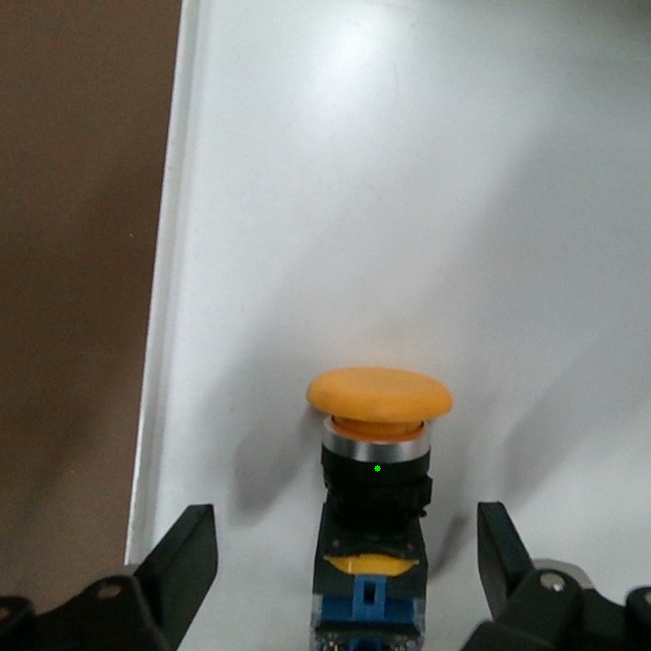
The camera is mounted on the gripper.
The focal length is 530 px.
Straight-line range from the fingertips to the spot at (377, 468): 35 mm.
